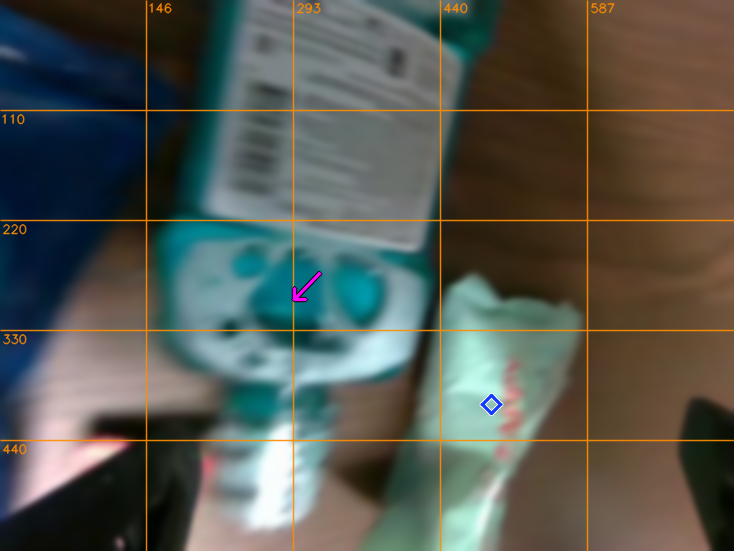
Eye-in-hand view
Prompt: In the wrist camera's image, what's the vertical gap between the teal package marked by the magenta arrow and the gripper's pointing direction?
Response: up by 1.5 cm

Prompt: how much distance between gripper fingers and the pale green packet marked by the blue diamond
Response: ~6.5 cm

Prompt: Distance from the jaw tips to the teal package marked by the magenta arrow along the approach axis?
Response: ~3.5 cm

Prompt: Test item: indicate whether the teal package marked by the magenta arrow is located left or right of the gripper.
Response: left

